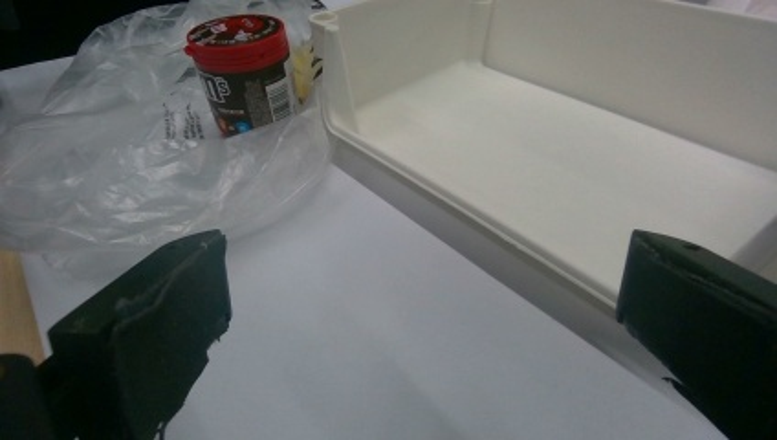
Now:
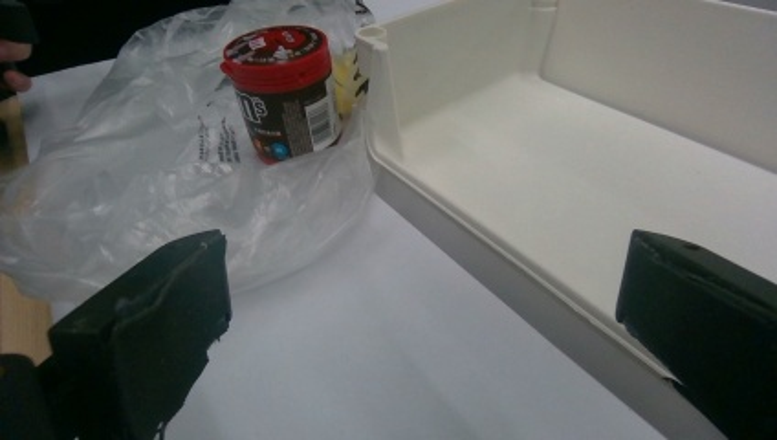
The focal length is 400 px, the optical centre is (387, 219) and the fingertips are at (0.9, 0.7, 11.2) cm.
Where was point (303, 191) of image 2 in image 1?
[266, 155]
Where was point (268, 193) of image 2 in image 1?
[233, 159]
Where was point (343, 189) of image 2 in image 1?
[302, 154]
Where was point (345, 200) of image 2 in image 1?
[304, 164]
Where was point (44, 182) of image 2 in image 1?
[14, 155]
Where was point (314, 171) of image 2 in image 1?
[275, 137]
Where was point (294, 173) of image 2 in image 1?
[256, 140]
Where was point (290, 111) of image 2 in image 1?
[252, 91]
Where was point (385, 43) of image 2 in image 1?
[336, 25]
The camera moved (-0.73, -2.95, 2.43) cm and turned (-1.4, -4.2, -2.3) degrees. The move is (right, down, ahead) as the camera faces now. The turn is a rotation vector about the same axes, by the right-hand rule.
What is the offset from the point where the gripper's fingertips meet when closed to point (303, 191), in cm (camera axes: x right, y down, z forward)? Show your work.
Same point in image 1: (266, 155)
Lens distortion: small
Corrected for the turn = (266, 155) rotated by (1.4, 4.2, 2.3) degrees = (300, 142)
Shift in y = 142 - 191 = -49 px
Pixels from centre = 142 - 219 = -77 px
Depth = (focal length * move down - pixels from centre * move ahead) / shift = (400 * (-2.95) - (-77) * 2.43) / (-49) = (-1180 - (-187.11)) / (-49) = -992.89 / (-49) = 20.3 cm
Right of the camera = (x - centre x) * depth / focal length = (303 - 387) * 20.3 / 400 = -4.3 cm
Down from the camera = (y - centre y) * depth / focal length = (191 - 219) * 20.3 / 400 = -1.4 cm
Offset = (right, down, depth) - fingertips = (-4.3, -1.4, 20.3) - (0.9, 0.7, 11.2) = (-5.2, -2.1, 9.1) cm
Would closing now pinch that exact spot? no
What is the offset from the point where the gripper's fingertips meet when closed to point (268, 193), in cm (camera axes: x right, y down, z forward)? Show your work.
Same point in image 1: (233, 159)
Lens distortion: small
Corrected for the turn = (233, 159) rotated by (1.4, 4.2, 2.3) degrees = (268, 145)
Shift in y = 145 - 193 = -48 px
Pixels from centre = 145 - 219 = -74 px
Depth = (focal length * move down - pixels from centre * move ahead) / shift = (400 * (-2.95) - (-74) * 2.43) / (-48) = (-1180 - (-179.82)) / (-48) = -1000.18 / (-48) = 20.8 cm
Right of the camera = (x - centre x) * depth / focal length = (268 - 387) * 20.8 / 400 = -6.2 cm
Down from the camera = (y - centre y) * depth / focal length = (193 - 219) * 20.8 / 400 = -1.4 cm
Offset = (right, down, depth) - fingertips = (-6.2, -1.4, 20.8) - (0.9, 0.7, 11.2) = (-7.1, -2.1, 9.6) cm
Would closing now pinch that exact spot? no
